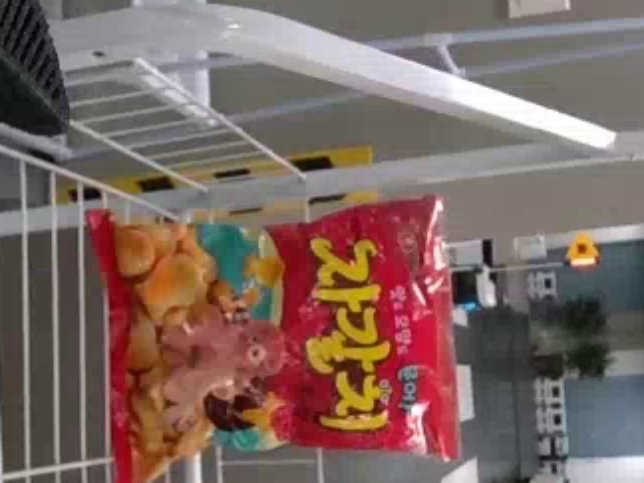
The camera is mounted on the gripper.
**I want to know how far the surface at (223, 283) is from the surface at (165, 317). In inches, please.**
1.6

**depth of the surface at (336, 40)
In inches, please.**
14.0

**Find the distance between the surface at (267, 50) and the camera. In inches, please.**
13.3

